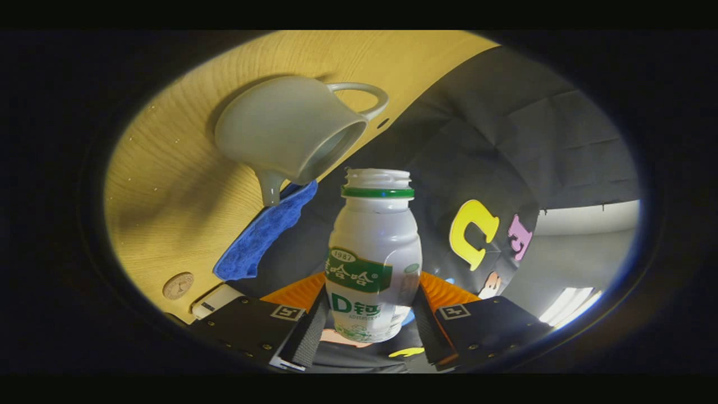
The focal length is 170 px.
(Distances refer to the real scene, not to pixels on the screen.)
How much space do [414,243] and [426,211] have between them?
0.597m

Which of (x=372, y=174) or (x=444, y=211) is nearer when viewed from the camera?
(x=372, y=174)

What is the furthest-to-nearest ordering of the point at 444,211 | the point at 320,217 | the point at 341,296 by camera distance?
1. the point at 444,211
2. the point at 320,217
3. the point at 341,296

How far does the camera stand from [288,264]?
427 millimetres

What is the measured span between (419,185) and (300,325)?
26.44 inches

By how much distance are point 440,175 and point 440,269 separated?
44.8cm

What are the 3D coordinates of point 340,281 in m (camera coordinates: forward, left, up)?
(0.093, 0.011, -0.044)

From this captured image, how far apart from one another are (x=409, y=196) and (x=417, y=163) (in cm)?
60.5

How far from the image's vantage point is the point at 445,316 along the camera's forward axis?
6.2 centimetres

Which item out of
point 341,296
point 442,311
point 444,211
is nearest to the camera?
point 442,311

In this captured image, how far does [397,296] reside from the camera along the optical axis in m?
0.094

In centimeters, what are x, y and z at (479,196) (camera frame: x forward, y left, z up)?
(61.9, -55.0, 10.1)

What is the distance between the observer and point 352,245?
3.40 inches

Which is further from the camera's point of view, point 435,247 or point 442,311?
point 435,247

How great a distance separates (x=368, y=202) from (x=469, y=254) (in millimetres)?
809

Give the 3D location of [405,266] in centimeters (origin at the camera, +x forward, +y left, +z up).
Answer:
(8.9, -2.6, -3.3)

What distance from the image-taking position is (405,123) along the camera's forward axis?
0.557 metres

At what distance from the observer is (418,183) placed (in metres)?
0.639

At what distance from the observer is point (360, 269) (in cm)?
8.5

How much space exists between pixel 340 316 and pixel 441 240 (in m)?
0.612

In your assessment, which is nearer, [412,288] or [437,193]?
[412,288]

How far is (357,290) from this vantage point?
0.089m

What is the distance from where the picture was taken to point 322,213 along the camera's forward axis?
473 mm
